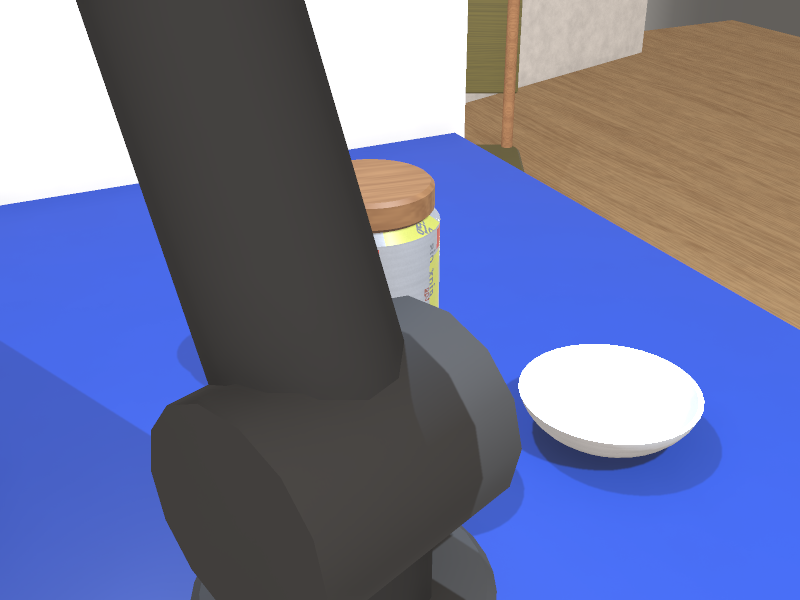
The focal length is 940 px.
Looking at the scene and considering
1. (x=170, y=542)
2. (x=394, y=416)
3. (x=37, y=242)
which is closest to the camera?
(x=394, y=416)

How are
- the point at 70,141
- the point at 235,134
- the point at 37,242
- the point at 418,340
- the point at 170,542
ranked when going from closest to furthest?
the point at 235,134 → the point at 418,340 → the point at 170,542 → the point at 37,242 → the point at 70,141

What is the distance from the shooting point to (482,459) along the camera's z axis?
342 millimetres

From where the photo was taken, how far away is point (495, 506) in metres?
0.474

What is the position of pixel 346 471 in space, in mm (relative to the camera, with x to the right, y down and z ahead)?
(-17, 55, 300)

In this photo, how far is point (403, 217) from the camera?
0.439m

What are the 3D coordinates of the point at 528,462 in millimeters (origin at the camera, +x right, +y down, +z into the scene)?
(69, 87, 506)

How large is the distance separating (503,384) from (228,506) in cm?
10.9

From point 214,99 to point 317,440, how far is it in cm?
11.1

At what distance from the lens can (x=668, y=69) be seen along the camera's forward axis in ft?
15.808

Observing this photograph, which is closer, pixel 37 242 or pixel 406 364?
pixel 406 364

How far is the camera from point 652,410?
538 mm

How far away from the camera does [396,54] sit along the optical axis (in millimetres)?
942

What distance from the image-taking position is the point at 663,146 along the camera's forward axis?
12.284ft

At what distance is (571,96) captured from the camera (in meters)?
4.386

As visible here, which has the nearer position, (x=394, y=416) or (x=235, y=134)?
(x=235, y=134)

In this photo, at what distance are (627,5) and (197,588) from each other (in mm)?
4989

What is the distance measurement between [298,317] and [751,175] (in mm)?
3443

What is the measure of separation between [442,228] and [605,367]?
25.9 cm

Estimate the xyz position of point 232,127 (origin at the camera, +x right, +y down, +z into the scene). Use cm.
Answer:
(-5.2, -5.3, 29.1)

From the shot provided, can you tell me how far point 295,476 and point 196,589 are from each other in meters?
0.122

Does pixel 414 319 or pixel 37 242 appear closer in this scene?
pixel 414 319

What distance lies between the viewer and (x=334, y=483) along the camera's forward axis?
11.65 inches
